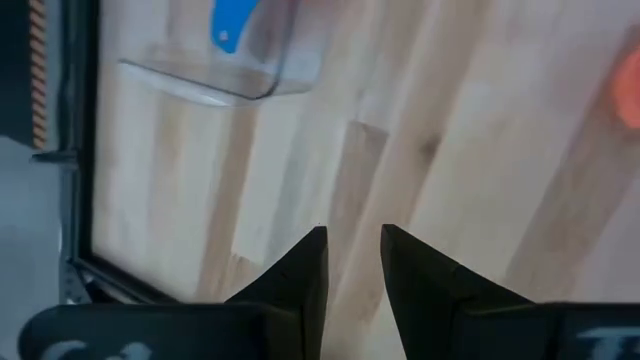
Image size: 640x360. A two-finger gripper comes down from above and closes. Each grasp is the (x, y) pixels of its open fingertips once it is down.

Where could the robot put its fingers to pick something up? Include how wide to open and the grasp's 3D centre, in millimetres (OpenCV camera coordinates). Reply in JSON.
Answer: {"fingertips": [[207, 114], [213, 71]], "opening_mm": 34, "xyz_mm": [-90, -72, 258]}

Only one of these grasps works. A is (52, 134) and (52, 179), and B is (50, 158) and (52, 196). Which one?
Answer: A

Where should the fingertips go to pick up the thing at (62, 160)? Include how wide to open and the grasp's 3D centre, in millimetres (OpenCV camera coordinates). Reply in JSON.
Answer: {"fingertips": [[50, 172], [58, 141]], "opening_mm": 46, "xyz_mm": [-352, -35, 420]}

